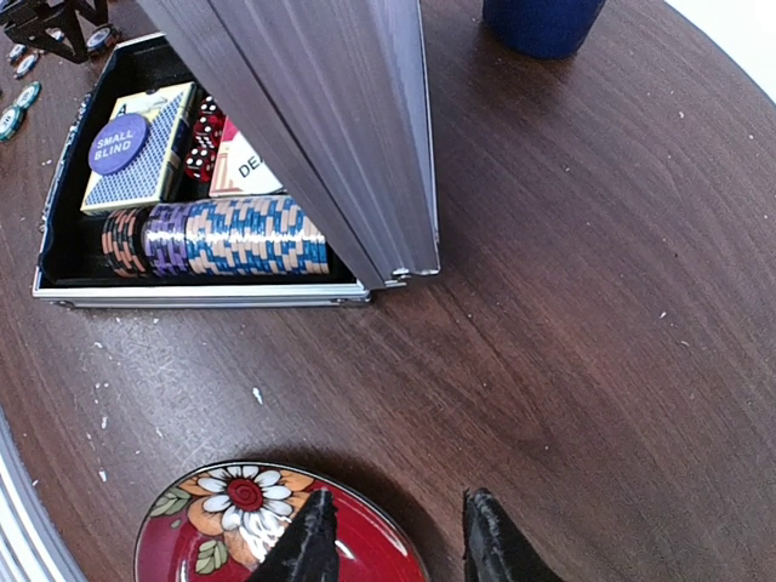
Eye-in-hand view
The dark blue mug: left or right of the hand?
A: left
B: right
B: right
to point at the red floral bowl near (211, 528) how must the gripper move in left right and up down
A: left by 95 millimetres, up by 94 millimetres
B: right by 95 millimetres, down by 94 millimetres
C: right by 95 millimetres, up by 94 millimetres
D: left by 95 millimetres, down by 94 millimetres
D: left by 95 millimetres, down by 94 millimetres
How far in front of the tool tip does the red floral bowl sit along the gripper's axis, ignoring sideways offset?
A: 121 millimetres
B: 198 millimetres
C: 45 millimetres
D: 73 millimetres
C: 45 millimetres
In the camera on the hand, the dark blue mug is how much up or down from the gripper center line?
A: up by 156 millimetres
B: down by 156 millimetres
A: up by 156 millimetres
